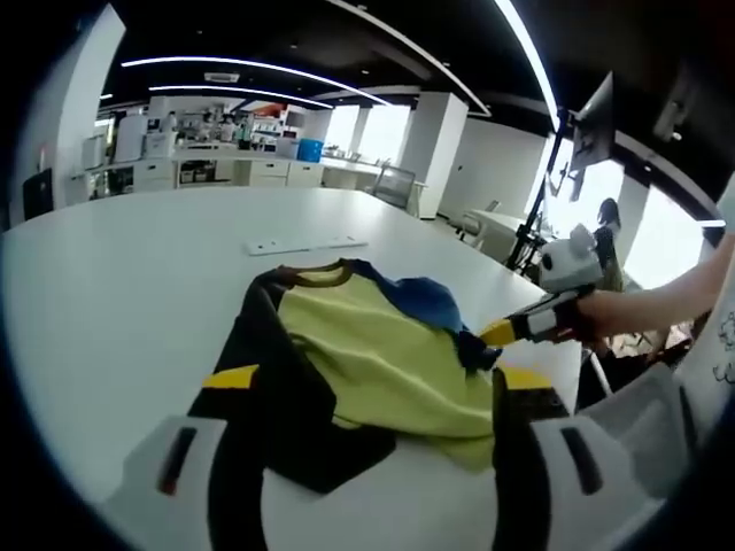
[request] distance from camera to the spot at pixel (391,198), in meters?
[reply] 2.97
[request] How far is it from the spot at pixel (400,284) over to the spot at pixel (510,232), in meters?
[reply] 2.06
[request] Please tell me the depth of the spot at pixel (448,189) as seen from the camera. Answer in meters.
[reply] 5.20
[request] Depth reading at the spot at pixel (400,284), in meters?
[reply] 0.44
[request] How much farther away does the spot at pixel (451,110) sit than the spot at pixel (234,292), in meters?
[reply] 3.50
[request] how far is the spot at pixel (448,189) from the spot at pixel (497,92) in real life
Answer in meters.
[reply] 2.57
[request] Guess how far the spot at pixel (510,232) is from the lens. Answer in meters.
[reply] 2.05
